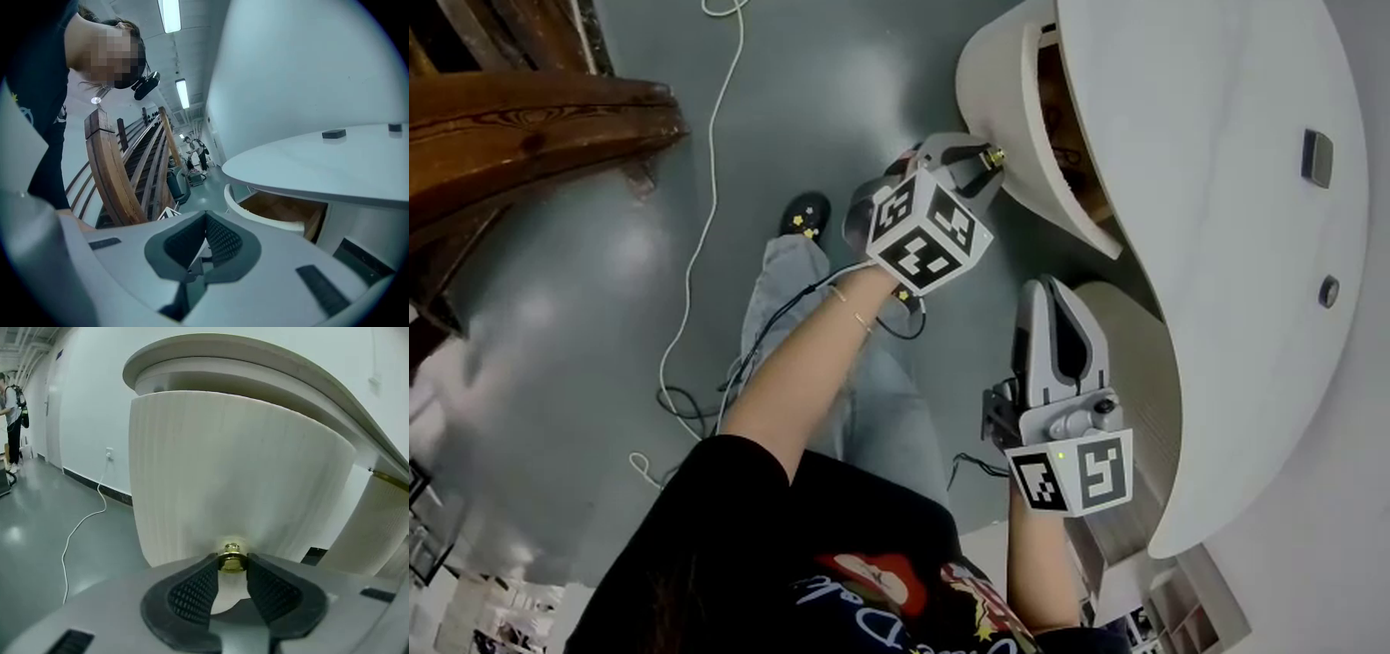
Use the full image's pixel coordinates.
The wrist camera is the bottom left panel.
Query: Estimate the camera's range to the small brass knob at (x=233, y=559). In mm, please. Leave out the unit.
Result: 102
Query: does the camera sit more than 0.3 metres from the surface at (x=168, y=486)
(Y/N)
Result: N.
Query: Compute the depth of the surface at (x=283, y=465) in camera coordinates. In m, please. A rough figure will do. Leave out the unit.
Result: 0.09
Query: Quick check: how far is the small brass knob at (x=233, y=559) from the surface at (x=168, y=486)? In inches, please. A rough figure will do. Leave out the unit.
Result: 3
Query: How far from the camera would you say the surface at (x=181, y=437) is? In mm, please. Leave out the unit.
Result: 105
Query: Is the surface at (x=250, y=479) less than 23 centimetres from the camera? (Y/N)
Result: Y.
